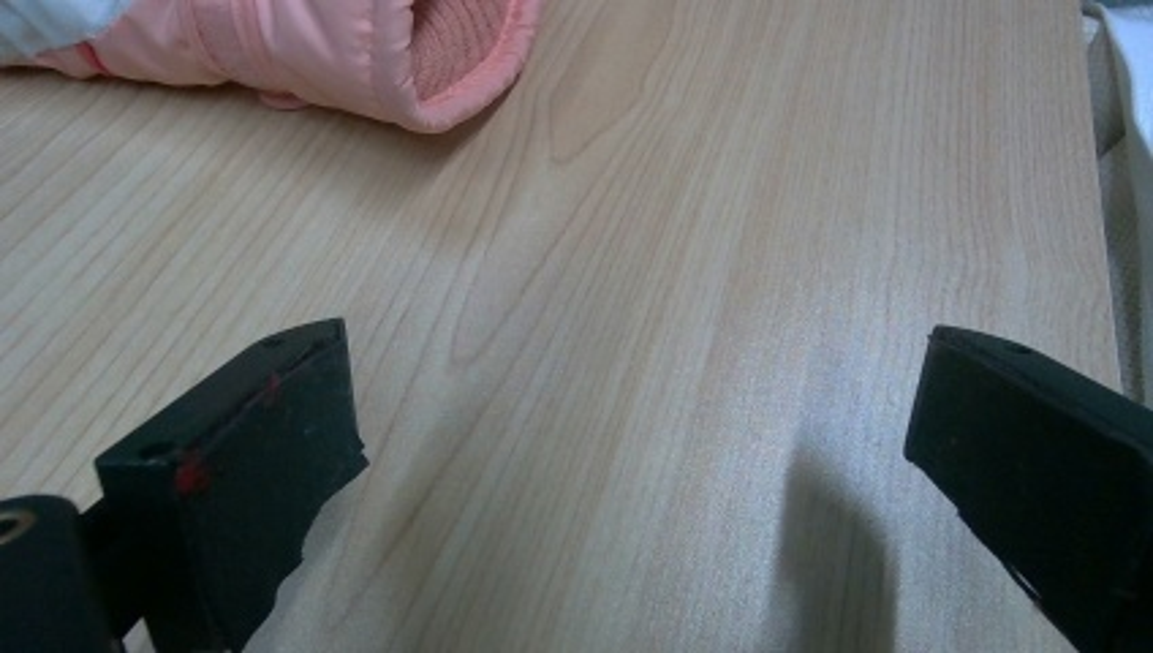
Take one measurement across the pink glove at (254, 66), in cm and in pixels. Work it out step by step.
True size ≈ 13.0 cm
Edges: (44, 66), (520, 66)
Size in the image = 520 − 44 = 476 px
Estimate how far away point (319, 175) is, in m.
0.146
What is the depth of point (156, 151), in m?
0.150
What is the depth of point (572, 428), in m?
0.113
